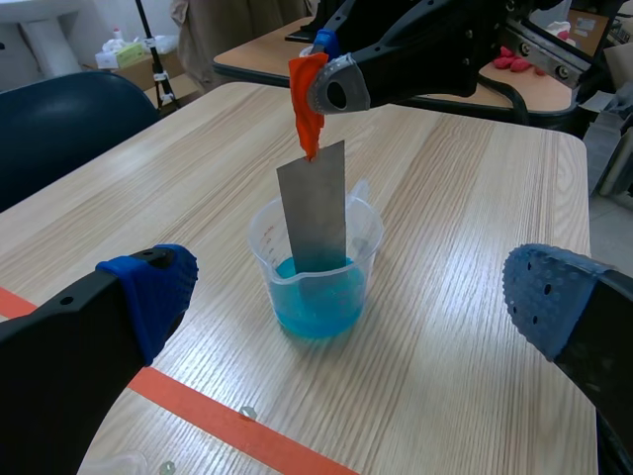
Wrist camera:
> Tell me if the surface at (470, 457) is beyond 130 millimeters from the camera.
Yes
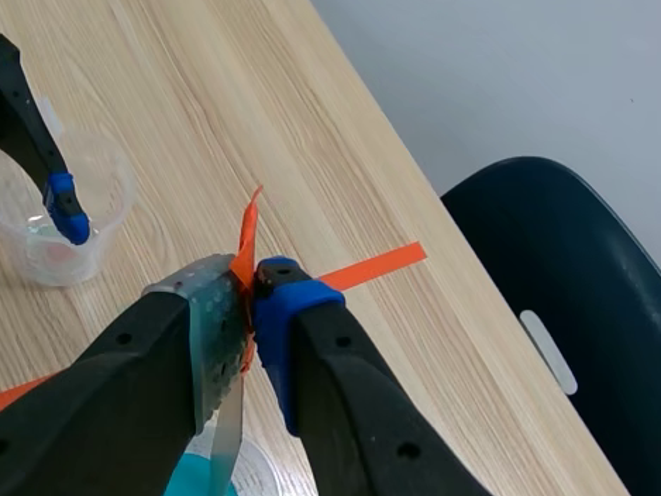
> Tell me if the surface at (498, 106) is beyond 500 millimeters from the camera.
Yes
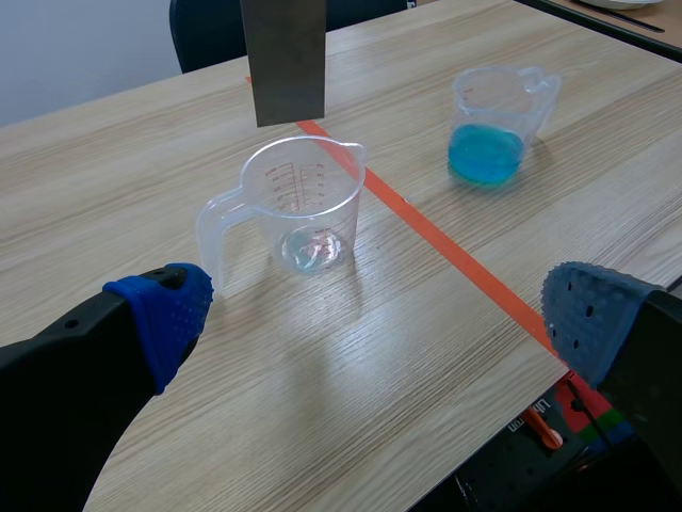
> Tell me if the surface at (317, 238) is beyond 200 millimeters from the camera.
Yes
